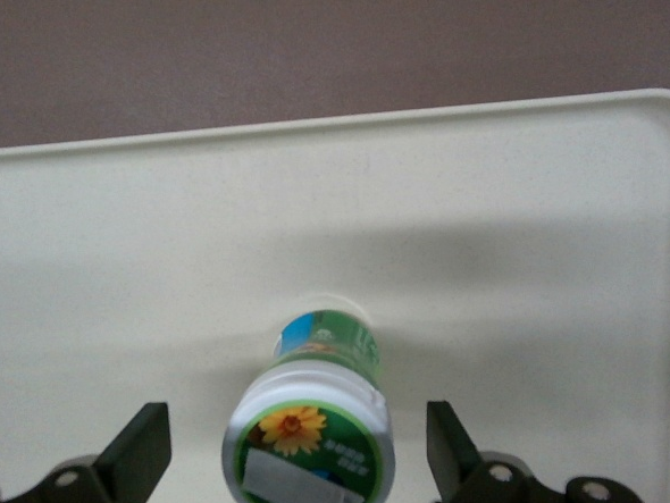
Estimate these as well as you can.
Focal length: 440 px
Can you tell how far the green gum near 312,430 is from the camera, in millimetres? Leave out the unit. -> 134
Robot, how far are your fingertips from the cream tray near 164,242, in millimetres? Leave out the unit. -> 108
lateral offset of the green gum near 312,430 from the gripper fingers, in millimetres? -> right: 5
